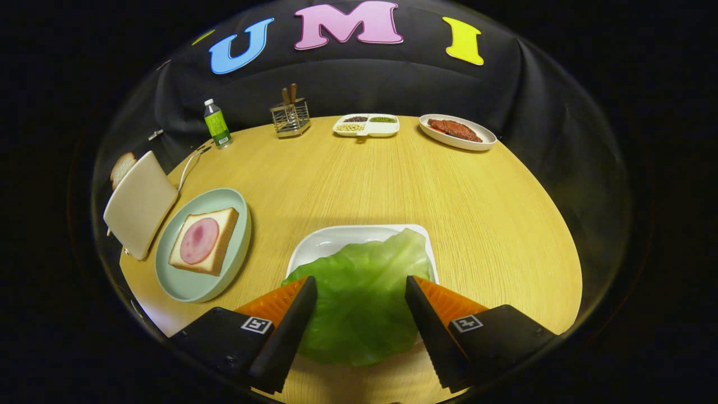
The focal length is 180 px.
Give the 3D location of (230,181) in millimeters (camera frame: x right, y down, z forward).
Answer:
(-283, -68, 312)

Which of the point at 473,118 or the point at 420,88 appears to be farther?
the point at 473,118

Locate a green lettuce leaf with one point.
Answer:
[362, 292]

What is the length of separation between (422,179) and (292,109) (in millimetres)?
366

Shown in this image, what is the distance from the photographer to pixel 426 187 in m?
0.260

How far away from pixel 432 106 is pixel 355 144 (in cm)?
41.9

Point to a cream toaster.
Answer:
(140, 203)

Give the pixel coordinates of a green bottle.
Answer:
[216, 123]

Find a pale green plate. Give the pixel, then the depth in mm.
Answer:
(224, 199), 236 mm

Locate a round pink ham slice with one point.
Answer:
(198, 240)

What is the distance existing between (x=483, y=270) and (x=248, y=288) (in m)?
0.258

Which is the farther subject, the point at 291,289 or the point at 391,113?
the point at 391,113

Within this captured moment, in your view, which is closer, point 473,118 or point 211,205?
point 211,205

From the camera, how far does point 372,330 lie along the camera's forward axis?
0.348ft

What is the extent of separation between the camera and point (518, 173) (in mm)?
281

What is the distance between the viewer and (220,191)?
0.231 meters

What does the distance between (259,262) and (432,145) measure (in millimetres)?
403

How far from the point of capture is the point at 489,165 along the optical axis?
0.301 meters

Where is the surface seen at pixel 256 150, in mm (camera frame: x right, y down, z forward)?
(-290, -181, 409)

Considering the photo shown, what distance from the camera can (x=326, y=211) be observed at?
0.779 ft

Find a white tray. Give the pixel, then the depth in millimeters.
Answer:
(331, 241), 196 millimeters

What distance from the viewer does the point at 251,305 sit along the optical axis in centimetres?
8.5

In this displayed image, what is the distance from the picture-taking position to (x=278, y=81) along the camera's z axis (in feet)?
1.487
